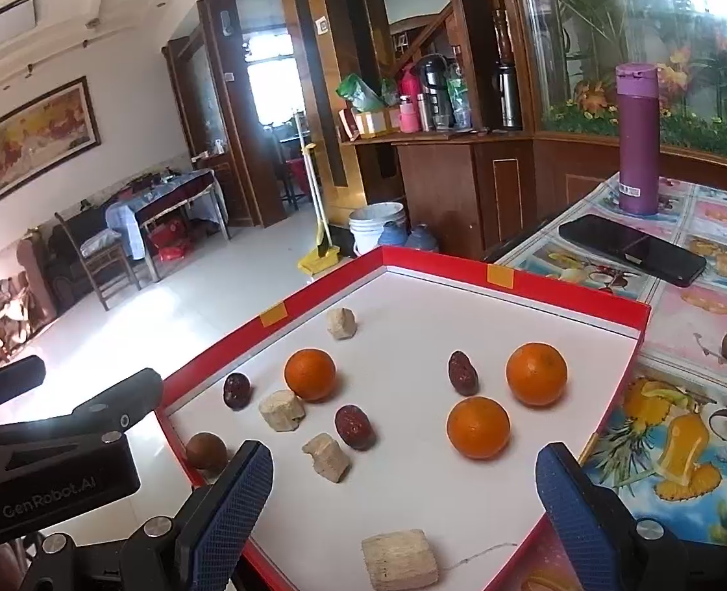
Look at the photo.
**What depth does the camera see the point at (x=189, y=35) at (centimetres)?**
About 375.0 centimetres from the camera.

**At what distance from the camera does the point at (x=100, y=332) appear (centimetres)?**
I'd say 252.6 centimetres.

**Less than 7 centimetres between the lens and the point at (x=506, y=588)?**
No.

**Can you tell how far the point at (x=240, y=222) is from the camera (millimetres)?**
I'd estimate 3952 millimetres.

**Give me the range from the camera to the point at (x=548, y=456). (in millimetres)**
Around 94 millimetres.

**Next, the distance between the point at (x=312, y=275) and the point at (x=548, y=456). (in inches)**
Best guess: 92.4 inches.

